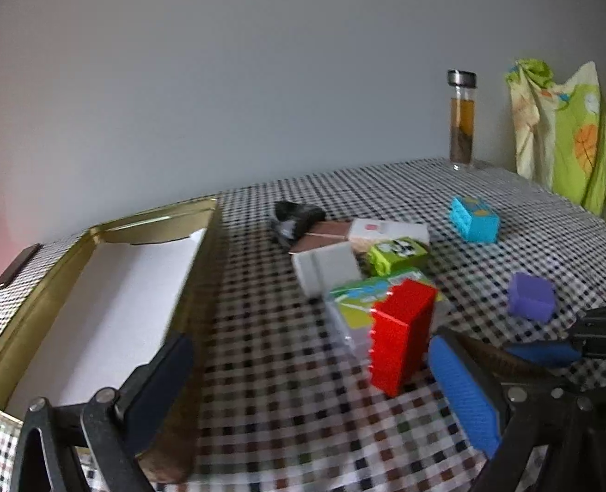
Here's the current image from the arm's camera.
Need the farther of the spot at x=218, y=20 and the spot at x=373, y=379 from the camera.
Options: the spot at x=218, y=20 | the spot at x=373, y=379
the spot at x=218, y=20
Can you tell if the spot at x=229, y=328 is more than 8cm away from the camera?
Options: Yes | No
Yes
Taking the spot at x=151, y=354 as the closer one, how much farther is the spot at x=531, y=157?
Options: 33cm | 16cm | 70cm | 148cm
33cm
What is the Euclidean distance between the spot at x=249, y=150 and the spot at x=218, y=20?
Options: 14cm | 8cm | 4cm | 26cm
26cm
